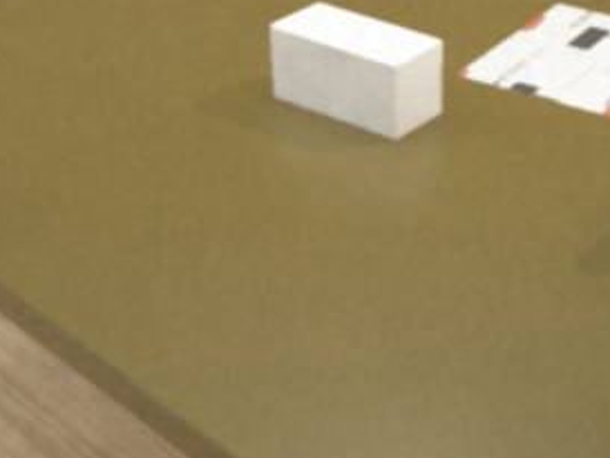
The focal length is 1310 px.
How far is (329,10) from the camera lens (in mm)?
1173

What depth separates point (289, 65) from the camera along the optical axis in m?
1.152

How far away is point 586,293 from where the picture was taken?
0.898 metres

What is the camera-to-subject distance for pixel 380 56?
3.556 ft
